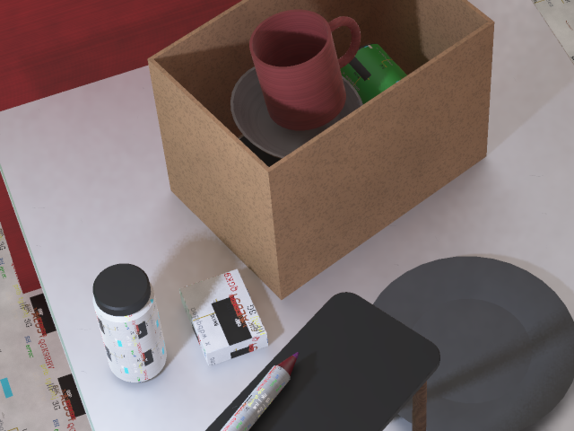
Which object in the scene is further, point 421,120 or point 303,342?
point 421,120

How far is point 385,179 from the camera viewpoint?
1.820 m

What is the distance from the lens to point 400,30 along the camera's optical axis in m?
1.931

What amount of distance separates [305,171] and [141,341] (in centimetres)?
23.8

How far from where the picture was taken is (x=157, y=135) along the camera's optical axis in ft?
6.517

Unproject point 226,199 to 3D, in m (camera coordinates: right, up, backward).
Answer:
(-0.064, 0.017, -1.802)

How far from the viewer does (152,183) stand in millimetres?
1943

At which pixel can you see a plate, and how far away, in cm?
(485, 342), 178.5 cm

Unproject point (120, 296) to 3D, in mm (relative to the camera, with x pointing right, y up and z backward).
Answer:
(-164, -80, -1682)

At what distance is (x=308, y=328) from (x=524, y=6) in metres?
0.701

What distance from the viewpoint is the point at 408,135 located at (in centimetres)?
179.4

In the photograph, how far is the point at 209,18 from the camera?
243.1 cm

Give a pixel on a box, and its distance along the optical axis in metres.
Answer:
(223,317), 1.795 metres

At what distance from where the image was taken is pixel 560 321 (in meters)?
1.784

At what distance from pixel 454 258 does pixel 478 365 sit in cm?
13.2

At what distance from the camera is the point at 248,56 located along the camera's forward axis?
6.121 feet

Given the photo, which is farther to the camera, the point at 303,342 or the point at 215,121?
the point at 215,121

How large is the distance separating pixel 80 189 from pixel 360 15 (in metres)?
0.377
